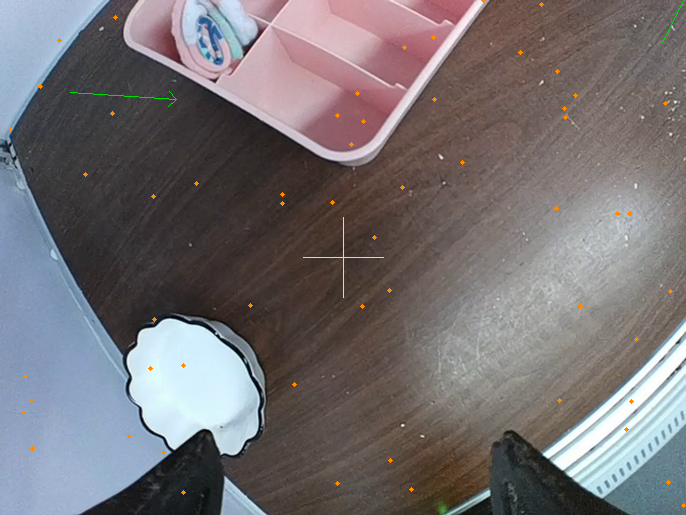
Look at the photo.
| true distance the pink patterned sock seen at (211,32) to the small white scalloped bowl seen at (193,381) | 296mm. |
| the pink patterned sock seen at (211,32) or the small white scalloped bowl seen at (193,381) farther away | The small white scalloped bowl. |
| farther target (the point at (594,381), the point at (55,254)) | The point at (55,254). |
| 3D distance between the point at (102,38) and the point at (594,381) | 651mm. |
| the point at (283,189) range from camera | 295mm. |
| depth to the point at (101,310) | 327mm. |
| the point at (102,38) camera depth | 292mm. |
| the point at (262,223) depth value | 300mm. |
